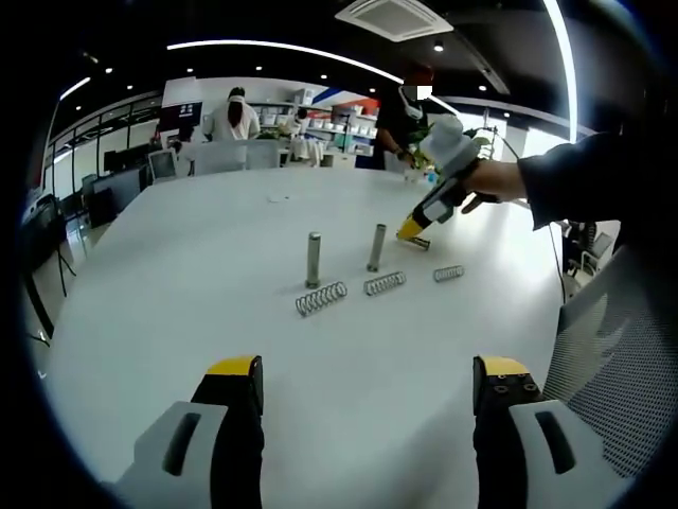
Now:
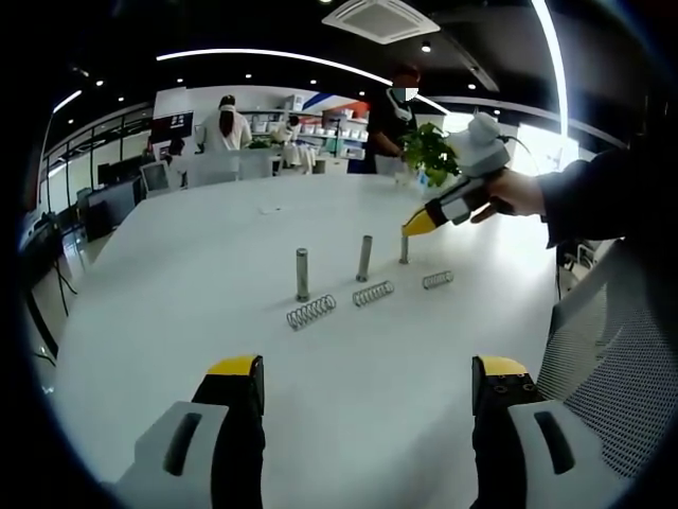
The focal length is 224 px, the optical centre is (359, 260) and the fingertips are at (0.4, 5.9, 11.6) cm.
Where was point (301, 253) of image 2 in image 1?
[314, 237]
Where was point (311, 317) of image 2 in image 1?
[321, 304]
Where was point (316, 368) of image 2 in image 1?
[324, 357]
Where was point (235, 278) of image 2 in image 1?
[242, 263]
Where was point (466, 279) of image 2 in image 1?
[475, 275]
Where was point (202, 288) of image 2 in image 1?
[207, 273]
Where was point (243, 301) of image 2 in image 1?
[249, 286]
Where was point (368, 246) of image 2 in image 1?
[381, 235]
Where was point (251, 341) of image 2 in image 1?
[257, 330]
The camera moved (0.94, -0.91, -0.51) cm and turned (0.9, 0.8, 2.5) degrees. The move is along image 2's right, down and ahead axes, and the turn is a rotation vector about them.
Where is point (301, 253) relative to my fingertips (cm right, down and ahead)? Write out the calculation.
Same point in image 1: (314, 237)
Lens distortion: small
With the camera's turn undone = (314, 237) rotated by (-0.9, -0.8, -2.5) degrees = (310, 243)
Parallax in y = 243 - 253 = -10 px
Pixels from centre = 243 - 260 = -17 px
Depth = (focal length * move down - pixels from centre * move ahead) / parallax = (224 * (-0.91) - (-17) * (-0.51)) / (-10) = (-203.84 - 8.67) / (-10) = -212.51 / (-10) = 21.3 cm
Right of the camera: about -5.7 cm
Down from the camera: about -0.6 cm
From the fingertips = (right, down, depth) - fingertips = (-5.7, -0.6, 21.3) - (0.4, 5.9, 11.6) = (-6.1, -6.5, 9.7) cm
Between the fingers? no
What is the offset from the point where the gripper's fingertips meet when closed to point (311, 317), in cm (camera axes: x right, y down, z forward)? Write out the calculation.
Same point in image 1: (321, 304)
Lens distortion: small
With the camera's turn undone = (321, 304) rotated by (-0.9, -0.8, -2.5) degrees = (320, 309)
Parallax in x = 320 - 311 = 9 px, too small to triangulate
Depth by eye: about 21.3 cm
Right of the camera: about -4.8 cm
Down from the camera: about 5.7 cm
From the fingertips = (right, down, depth) - fingertips = (-4.8, 5.7, 21.3) - (0.4, 5.9, 11.6) = (-5.2, -0.2, 9.7) cm
Between the fingers? no
